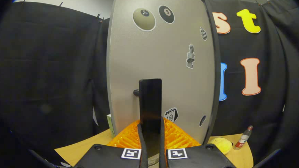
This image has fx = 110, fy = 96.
What's the camera's distance to point x=72, y=17 in mm? Leave out the unit.

678

Estimate how far from the lens point x=73, y=19 is. [mm] Leave out the unit.

692

How much is the distance from point x=148, y=122 to point x=69, y=31 in mm? Leave out the unit.

1072

Point x=146, y=7 vs point x=69, y=31: is the first one farther from the camera?

no

Which is closer to the camera if you compare point x=249, y=46 and point x=148, y=122?

point x=148, y=122

